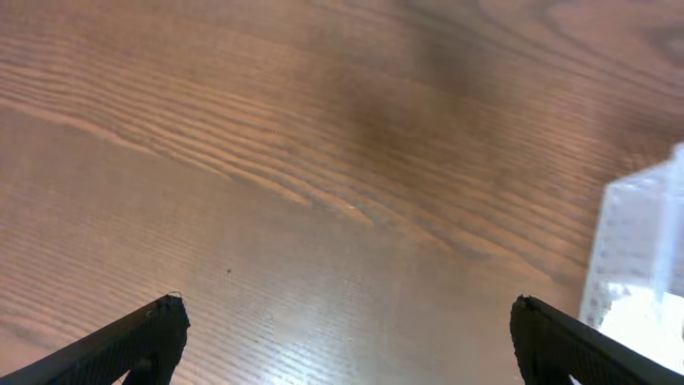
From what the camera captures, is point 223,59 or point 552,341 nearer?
point 552,341

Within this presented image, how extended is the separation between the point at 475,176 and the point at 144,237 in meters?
0.308

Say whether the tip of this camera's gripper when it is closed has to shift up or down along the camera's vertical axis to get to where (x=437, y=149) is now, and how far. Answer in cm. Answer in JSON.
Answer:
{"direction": "up", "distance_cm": 7.4}

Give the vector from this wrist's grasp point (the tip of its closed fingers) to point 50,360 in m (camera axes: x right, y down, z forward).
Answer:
(-0.050, -0.004, -0.035)

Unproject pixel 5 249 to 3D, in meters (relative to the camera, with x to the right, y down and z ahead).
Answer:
(-0.319, 0.053, 0.324)

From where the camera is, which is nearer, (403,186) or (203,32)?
(403,186)

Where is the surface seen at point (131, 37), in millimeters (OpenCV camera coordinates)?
(-218, -159, 353)

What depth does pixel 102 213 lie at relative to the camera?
32.5 cm

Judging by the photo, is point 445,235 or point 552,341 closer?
point 552,341

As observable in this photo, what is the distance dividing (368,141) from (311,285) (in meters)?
0.139

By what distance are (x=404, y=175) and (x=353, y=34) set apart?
149mm

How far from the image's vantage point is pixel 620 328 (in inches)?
11.23

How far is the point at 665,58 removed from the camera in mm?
320

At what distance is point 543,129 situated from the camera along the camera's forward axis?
31.6 centimetres

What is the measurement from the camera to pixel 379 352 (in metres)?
0.293

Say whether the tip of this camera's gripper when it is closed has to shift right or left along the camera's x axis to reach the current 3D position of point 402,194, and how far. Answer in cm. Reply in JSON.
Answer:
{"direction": "right", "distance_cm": 5.3}

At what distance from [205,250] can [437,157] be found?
0.227 metres

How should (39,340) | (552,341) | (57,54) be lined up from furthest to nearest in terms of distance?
(57,54), (39,340), (552,341)

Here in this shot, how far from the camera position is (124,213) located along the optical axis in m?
0.324

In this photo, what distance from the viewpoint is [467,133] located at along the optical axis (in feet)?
1.047

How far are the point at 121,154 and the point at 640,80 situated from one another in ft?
1.625

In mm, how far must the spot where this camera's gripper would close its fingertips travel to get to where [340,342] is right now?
222

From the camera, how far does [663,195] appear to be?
244 millimetres

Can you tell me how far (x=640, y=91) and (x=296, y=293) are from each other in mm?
364

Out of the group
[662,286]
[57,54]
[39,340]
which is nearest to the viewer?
[662,286]

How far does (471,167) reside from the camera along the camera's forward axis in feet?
1.030

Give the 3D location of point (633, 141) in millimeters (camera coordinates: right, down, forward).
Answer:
(261, -46, 310)
